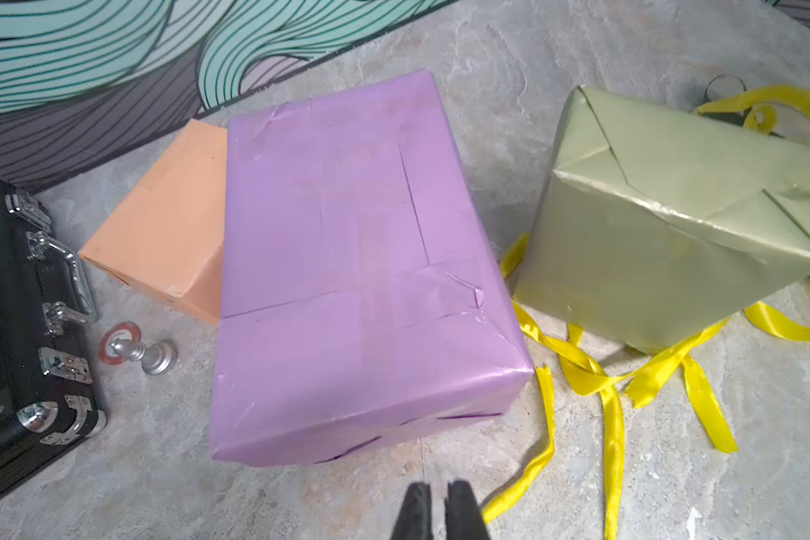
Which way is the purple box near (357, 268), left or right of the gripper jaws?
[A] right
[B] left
B
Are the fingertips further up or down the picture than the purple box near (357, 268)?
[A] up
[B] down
B
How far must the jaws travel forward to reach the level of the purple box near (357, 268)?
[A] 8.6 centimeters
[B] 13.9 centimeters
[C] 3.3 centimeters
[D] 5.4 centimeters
B
